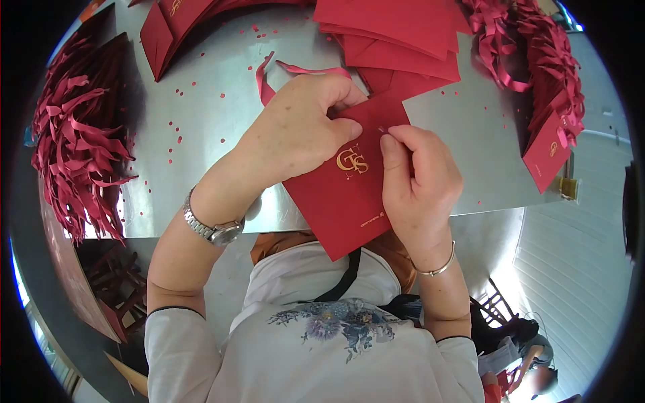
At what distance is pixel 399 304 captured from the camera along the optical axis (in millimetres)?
327

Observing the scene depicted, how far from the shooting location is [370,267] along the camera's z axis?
0.338m

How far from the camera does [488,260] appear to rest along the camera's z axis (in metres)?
1.316

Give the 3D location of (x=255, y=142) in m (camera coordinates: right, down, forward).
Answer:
(-0.044, -0.044, 0.118)

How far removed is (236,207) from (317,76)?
11.6cm

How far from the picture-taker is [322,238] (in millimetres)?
223

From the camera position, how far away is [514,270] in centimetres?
141.3

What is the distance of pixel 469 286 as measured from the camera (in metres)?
1.377

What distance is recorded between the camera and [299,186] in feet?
0.678

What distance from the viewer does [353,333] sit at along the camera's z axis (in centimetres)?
18.6

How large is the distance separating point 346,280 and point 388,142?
22.1 cm

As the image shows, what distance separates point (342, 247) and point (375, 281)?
0.133m

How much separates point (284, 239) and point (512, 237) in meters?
2.018

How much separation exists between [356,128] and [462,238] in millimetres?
1384

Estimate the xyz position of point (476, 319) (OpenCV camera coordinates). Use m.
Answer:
(1.374, 0.976, 1.305)

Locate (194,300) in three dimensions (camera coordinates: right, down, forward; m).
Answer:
(-0.149, 0.101, 0.183)

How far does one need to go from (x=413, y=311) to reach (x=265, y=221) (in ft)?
1.099

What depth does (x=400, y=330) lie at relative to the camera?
205 mm
